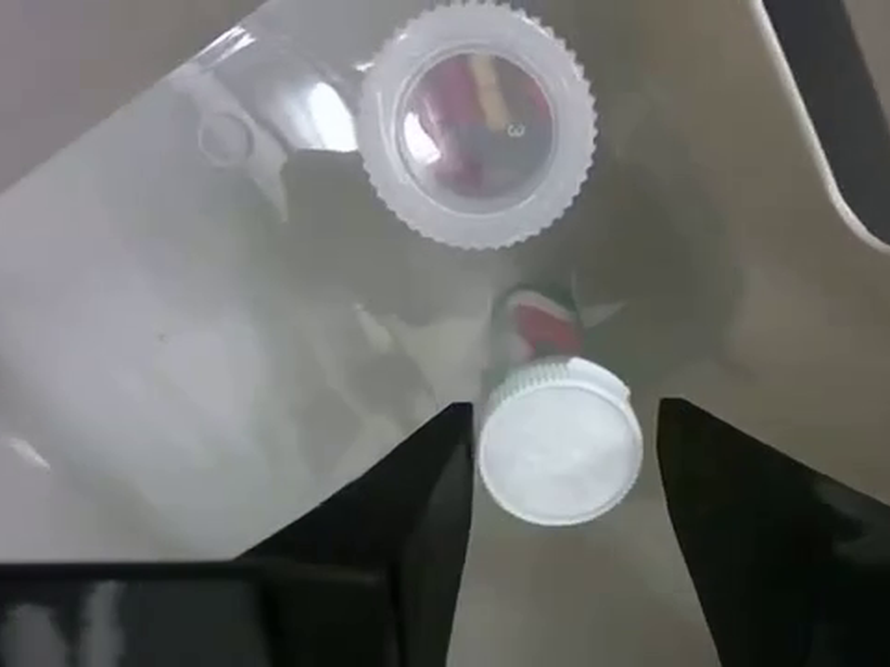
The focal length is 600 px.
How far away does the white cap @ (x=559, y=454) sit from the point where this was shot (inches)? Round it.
4 in.
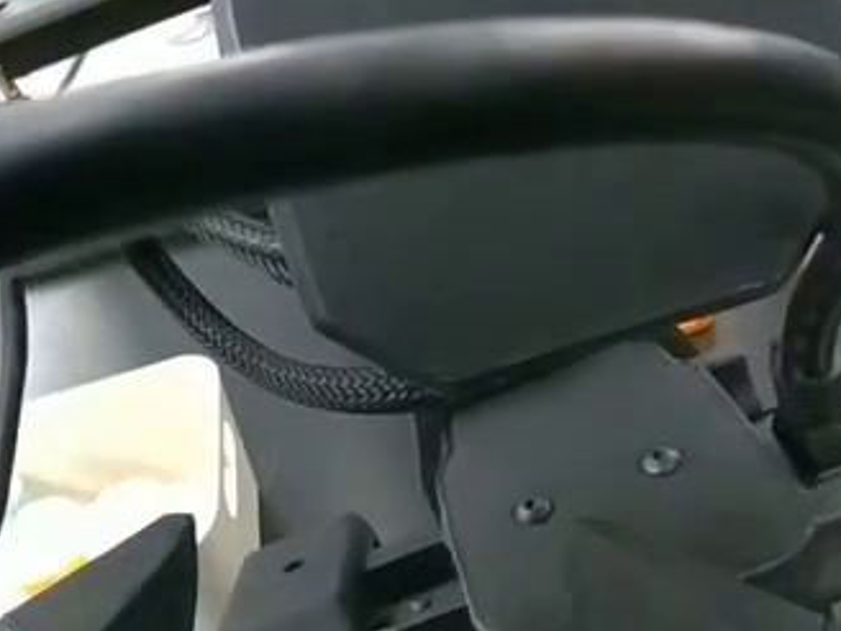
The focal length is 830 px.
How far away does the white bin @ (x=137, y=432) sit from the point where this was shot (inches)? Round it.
18 in.
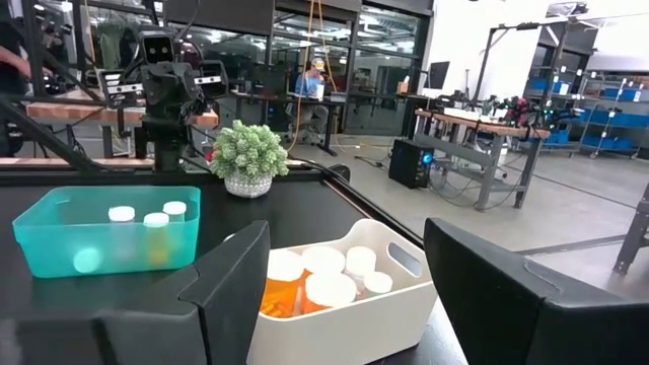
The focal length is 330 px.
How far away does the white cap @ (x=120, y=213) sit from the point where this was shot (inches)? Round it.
15 in.
